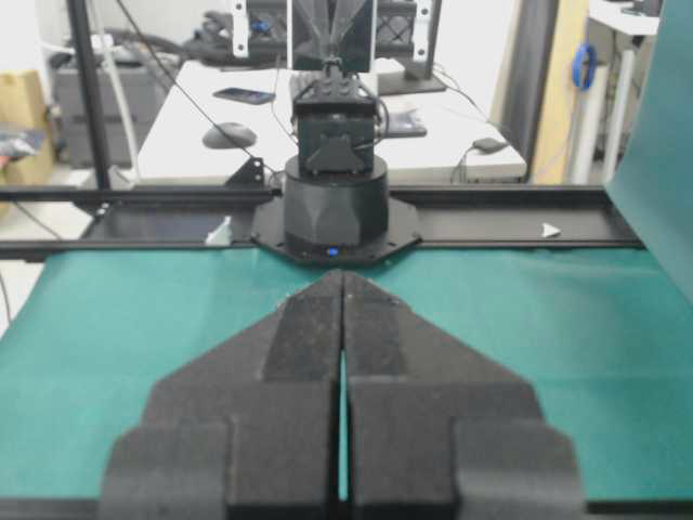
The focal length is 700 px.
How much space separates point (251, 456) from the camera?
0.079 metres

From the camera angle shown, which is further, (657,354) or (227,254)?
(227,254)

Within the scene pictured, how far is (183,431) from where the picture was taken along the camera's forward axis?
0.082 metres

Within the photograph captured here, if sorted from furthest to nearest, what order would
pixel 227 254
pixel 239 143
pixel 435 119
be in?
pixel 435 119, pixel 239 143, pixel 227 254

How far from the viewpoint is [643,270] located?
0.784 m

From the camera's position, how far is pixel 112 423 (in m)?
0.557

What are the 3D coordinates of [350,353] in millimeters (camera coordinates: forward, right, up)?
(116, 1, -14)

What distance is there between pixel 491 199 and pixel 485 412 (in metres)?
0.888

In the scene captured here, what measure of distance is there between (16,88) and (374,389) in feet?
10.002

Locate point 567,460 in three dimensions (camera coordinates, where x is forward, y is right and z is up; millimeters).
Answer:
(80, 26, -22)

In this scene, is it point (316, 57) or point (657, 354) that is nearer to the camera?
point (657, 354)

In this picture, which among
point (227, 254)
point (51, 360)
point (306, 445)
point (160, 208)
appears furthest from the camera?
point (160, 208)

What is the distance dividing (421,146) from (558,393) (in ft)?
2.162

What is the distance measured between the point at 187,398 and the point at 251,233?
0.743 metres

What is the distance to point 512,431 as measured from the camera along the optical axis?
0.271 ft

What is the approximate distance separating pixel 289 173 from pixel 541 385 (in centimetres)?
35.3

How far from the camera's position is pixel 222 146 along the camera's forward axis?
114.1 centimetres

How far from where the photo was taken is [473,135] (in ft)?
4.023

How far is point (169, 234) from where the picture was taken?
0.851 metres

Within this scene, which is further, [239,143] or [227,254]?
[239,143]

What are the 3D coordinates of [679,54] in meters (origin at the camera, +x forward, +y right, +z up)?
(0.696, 0.334, 0.214)

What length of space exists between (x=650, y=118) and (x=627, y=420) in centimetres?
37.4

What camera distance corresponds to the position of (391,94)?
1.430m
